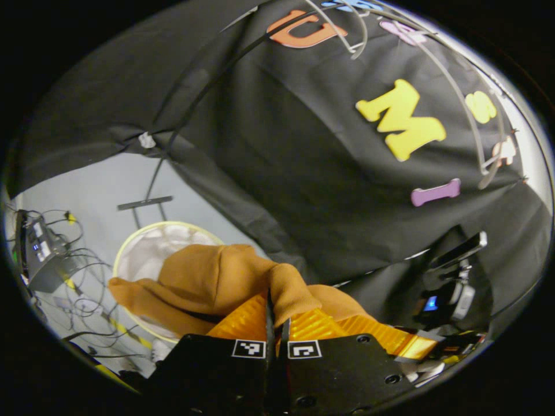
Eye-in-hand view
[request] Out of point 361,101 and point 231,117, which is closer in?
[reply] point 361,101
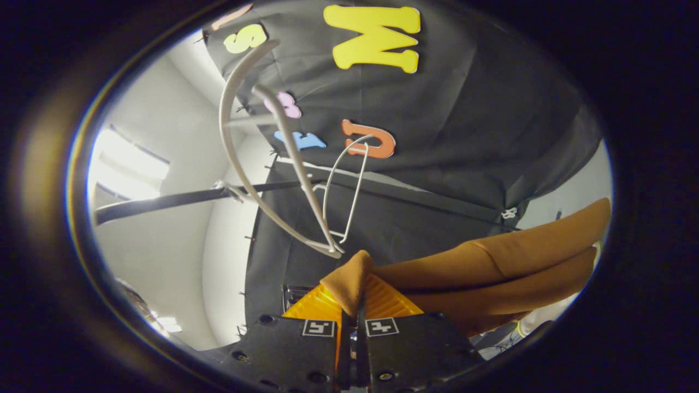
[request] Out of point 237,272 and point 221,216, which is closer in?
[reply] point 237,272
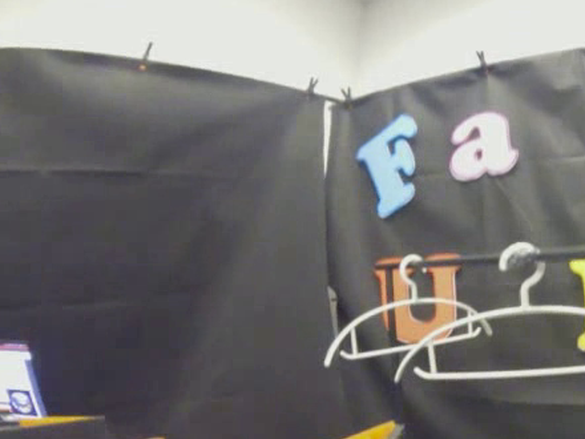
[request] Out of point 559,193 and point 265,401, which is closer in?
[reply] point 559,193
